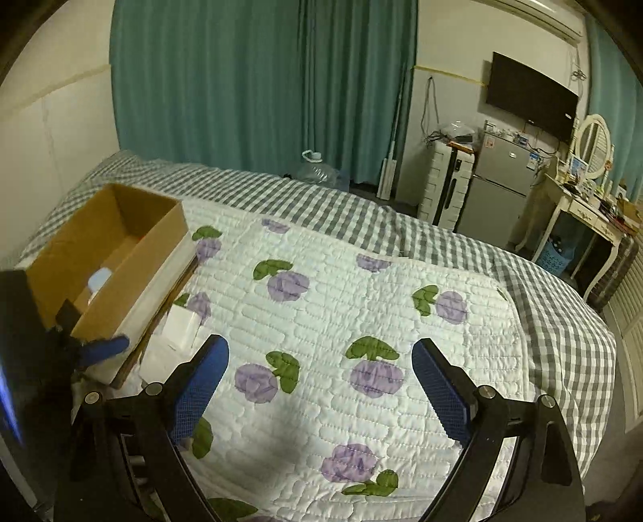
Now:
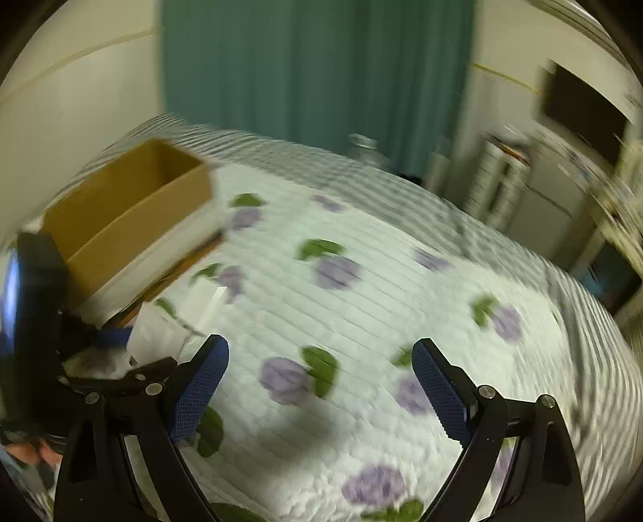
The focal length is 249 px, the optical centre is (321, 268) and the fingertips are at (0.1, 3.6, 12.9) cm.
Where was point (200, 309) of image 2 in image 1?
[179, 333]
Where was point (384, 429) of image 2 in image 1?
[347, 413]
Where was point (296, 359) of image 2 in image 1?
[263, 364]
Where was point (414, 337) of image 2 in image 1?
[363, 332]
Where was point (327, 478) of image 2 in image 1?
[306, 461]
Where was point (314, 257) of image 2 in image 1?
[268, 276]
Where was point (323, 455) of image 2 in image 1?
[299, 441]
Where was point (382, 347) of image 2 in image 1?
[335, 344]
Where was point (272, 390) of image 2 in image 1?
[247, 393]
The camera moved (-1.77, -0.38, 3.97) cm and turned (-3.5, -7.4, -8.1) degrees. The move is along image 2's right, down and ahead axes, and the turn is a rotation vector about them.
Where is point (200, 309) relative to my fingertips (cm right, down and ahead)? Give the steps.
Same point in image 1: (179, 333)
Lens distortion: too large to triangulate
Depth by eye ≈ 22.2 cm
Right of the camera ≈ -12.0 cm
Down from the camera ≈ 4.0 cm
Offset = (right, down, depth) - fingertips = (-12.0, 4.0, 22.2) - (0.1, 3.6, 12.9) = (-12.1, 0.4, 9.3) cm
If I closed now, would that point be between the fingertips? no
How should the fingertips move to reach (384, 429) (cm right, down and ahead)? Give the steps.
Same point in image 1: (347, 413)
Lens distortion: too large to triangulate
Depth by eye ≈ 15.8 cm
Right of the camera ≈ 4.9 cm
Down from the camera ≈ 12.4 cm
Offset = (right, down, depth) - fingertips = (4.9, 12.4, 15.8) - (0.1, 3.6, 12.9) = (4.8, 8.8, 2.9) cm
If I closed now, would that point be between the fingertips? no
